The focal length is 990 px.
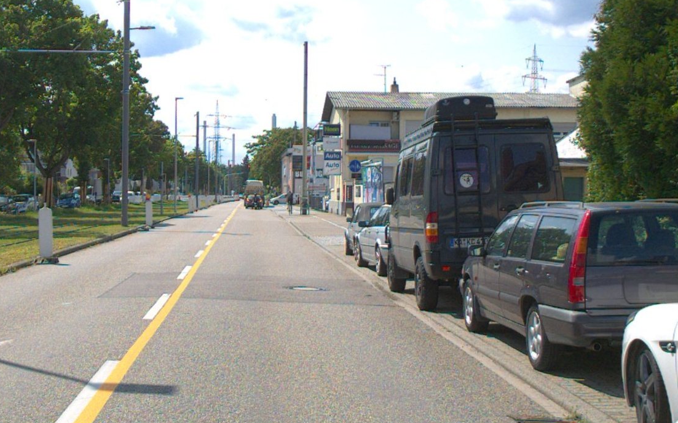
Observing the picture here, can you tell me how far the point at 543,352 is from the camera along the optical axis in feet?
29.2

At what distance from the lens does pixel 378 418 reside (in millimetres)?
6774

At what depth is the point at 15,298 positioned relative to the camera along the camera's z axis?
13716 millimetres

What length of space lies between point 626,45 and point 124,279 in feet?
40.3

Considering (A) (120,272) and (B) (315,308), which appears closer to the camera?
(B) (315,308)

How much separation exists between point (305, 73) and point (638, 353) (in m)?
68.0

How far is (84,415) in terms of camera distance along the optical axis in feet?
21.4

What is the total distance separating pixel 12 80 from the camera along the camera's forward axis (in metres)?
53.8

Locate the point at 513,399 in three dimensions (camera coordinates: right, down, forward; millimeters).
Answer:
(1325, 1376, 7758)

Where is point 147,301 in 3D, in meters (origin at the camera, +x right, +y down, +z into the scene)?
(-2.61, 1.18, 13.39)

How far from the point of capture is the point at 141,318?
1150 cm

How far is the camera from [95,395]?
280 inches

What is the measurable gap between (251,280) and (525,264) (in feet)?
28.0

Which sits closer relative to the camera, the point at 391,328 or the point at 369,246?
the point at 391,328

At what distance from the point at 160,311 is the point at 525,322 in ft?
15.6

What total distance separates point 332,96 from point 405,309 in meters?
59.3

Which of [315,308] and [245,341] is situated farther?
[315,308]

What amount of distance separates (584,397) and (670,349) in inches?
66.8

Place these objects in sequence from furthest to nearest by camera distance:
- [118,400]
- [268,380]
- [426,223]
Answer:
[426,223], [268,380], [118,400]

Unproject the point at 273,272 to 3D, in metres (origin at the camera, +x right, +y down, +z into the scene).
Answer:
(-1.27, 1.14, 19.42)

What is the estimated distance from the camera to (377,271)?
21.2 m

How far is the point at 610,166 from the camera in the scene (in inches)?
950

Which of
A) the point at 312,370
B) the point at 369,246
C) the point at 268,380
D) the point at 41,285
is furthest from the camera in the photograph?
the point at 369,246
